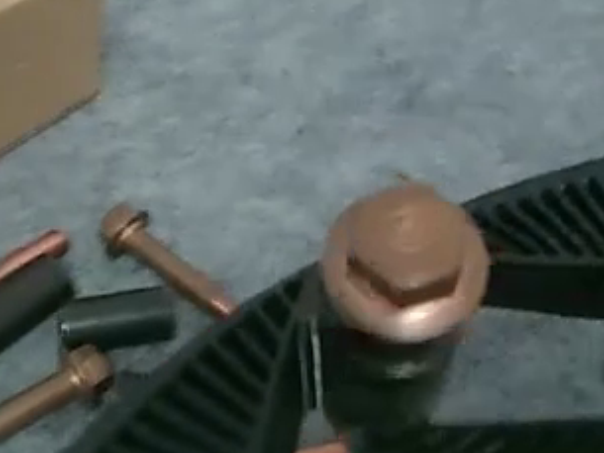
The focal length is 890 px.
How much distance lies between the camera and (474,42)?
0.455m

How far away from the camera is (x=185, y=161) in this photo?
0.368 meters

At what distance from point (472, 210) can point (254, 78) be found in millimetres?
273

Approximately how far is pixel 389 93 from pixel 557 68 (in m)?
0.103

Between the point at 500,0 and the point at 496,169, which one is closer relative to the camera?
the point at 496,169

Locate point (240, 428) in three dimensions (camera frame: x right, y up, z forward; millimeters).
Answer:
(-6, -20, 94)

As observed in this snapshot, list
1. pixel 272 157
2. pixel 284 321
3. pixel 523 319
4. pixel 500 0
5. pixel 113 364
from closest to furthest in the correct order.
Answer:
pixel 284 321
pixel 113 364
pixel 523 319
pixel 272 157
pixel 500 0

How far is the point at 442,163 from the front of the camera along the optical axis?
39.3 centimetres

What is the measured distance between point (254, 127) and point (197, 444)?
302 mm

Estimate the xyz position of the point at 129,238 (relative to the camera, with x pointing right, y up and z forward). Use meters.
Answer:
(-0.060, -0.004, 0.325)

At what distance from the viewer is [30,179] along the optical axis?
0.349 m

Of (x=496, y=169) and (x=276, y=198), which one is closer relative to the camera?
(x=276, y=198)

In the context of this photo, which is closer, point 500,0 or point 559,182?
point 559,182

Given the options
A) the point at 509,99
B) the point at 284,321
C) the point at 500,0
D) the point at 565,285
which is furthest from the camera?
the point at 500,0

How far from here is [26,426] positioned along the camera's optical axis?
28.4cm

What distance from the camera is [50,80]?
0.344 m

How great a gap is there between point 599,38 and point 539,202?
373 millimetres

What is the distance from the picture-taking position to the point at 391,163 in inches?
15.24

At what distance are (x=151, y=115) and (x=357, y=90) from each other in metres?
0.096

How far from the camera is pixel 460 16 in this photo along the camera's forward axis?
1.538 feet

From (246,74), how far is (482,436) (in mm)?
299

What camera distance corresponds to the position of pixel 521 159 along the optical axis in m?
0.404

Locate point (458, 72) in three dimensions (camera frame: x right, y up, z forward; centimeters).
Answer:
(7.8, 7.7, 43.6)
